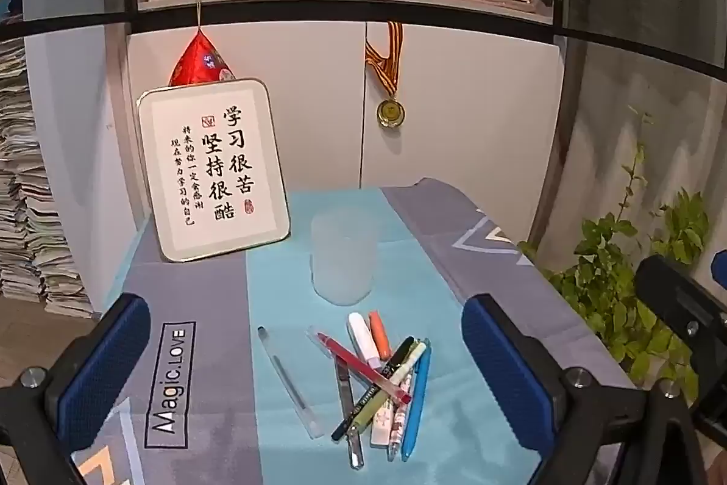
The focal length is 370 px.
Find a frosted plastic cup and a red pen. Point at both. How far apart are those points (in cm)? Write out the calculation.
Frosted plastic cup: at (344, 233), depth ≈ 41.5 cm
Red pen: at (347, 357), depth ≈ 33.3 cm
Gap in the image plane ≈ 11.2 cm
Depth gap = 41.5 - 33.3 = 8.2 cm
Distance = √(gap in the image plane² + depth gap²) = √(11.2² + 8.2²) = 13.9 cm
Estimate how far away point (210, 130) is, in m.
0.509
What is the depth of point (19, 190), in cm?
87.4
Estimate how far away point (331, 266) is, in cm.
40.8
